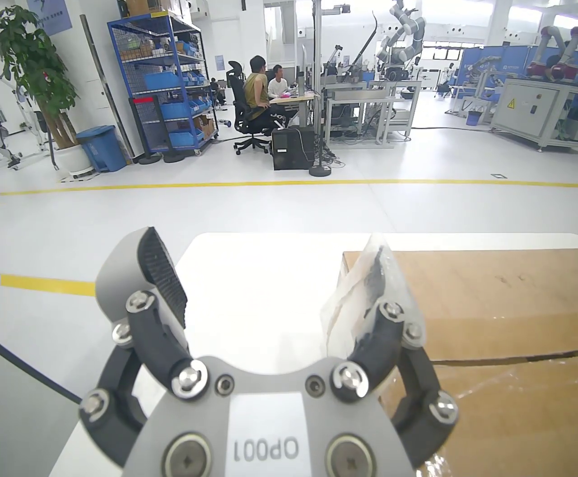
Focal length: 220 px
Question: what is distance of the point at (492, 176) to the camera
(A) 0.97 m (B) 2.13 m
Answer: B

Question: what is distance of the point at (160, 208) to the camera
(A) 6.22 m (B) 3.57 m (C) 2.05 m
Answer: C

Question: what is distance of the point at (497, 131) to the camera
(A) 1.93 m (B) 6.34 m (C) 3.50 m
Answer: C

